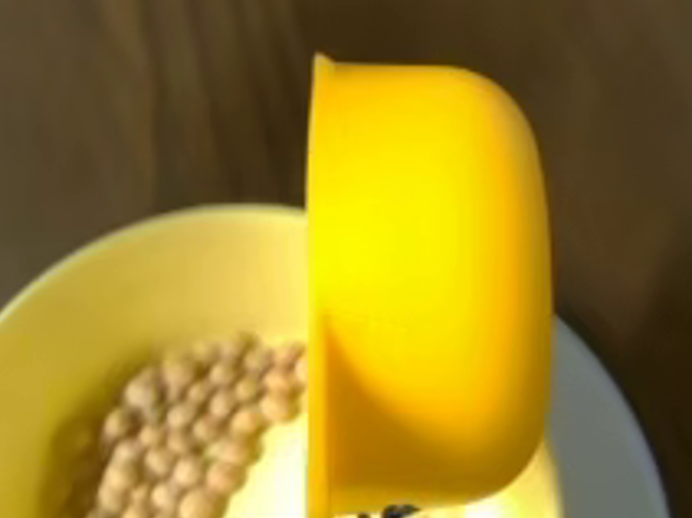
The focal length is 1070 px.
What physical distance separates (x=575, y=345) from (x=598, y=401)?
14 millimetres

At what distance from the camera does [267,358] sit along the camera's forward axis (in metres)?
0.24

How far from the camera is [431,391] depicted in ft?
0.39

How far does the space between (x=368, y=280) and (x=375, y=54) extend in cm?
21.8

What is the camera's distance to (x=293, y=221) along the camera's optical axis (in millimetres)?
210

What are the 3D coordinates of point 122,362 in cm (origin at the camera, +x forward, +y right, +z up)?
(23.5, -5.0, -2.3)

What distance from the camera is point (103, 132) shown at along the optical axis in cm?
31.9

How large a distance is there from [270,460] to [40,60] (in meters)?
0.16

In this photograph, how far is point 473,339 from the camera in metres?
0.12

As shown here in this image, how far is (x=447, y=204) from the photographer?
12.3 centimetres

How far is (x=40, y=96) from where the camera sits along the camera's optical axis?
1.062 feet

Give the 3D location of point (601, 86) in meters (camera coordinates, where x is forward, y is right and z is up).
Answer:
(0.321, 0.076, 0.051)

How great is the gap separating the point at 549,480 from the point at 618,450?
0.181 feet

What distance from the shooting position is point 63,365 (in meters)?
0.22

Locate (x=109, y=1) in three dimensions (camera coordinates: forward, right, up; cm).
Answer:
(33.7, -7.6, 8.2)

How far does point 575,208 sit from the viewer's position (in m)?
0.31

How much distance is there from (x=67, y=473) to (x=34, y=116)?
13.3 centimetres
